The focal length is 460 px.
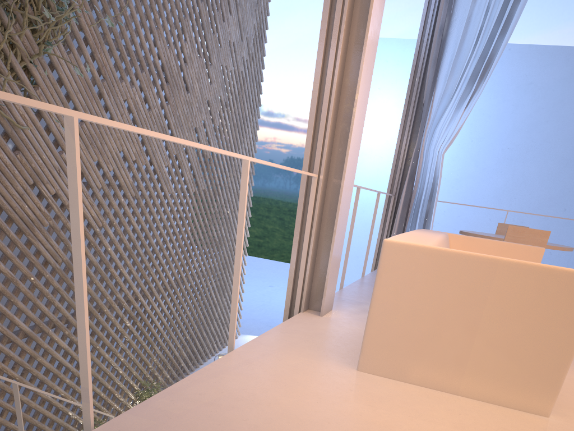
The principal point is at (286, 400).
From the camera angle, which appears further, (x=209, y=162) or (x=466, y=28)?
(x=209, y=162)

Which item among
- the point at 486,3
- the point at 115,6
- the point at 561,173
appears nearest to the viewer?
the point at 115,6

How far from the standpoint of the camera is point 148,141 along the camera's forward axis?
3.14 m

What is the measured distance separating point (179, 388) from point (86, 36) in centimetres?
246

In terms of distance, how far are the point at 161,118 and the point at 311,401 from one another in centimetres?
309

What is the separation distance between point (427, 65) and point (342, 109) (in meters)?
1.94

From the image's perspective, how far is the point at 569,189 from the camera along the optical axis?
7893 millimetres

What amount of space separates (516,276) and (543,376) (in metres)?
0.25

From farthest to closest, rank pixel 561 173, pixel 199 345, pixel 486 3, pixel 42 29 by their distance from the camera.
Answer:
pixel 561 173 → pixel 199 345 → pixel 486 3 → pixel 42 29

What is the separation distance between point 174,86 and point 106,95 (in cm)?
86

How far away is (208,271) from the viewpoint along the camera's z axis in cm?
459

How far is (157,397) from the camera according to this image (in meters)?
0.97

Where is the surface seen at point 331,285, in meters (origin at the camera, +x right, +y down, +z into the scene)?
(0.17, -0.45, 1.79)

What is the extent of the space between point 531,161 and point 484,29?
625 cm

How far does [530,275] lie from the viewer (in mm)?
1050

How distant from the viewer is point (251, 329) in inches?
254

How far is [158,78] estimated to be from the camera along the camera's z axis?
3172mm

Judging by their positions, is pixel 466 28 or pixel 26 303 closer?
pixel 26 303

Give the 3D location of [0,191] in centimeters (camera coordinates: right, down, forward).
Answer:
(-130, -95, 210)

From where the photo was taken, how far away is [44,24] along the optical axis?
213cm

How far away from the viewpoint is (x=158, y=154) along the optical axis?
328 cm

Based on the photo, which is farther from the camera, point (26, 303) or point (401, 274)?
point (26, 303)

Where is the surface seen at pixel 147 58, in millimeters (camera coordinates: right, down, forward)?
(-890, -2178, 2936)
